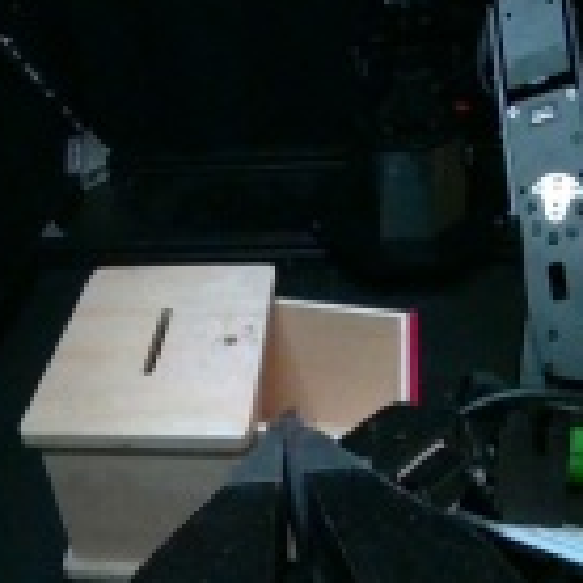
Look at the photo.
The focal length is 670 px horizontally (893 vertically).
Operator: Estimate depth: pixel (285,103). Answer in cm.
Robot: 94.0 cm
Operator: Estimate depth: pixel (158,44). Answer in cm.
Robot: 92.6 cm
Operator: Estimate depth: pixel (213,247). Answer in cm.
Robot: 81.8 cm
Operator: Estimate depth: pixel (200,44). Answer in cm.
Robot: 91.7 cm
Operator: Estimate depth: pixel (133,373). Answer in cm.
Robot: 45.7 cm
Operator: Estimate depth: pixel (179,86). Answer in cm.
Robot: 95.2 cm
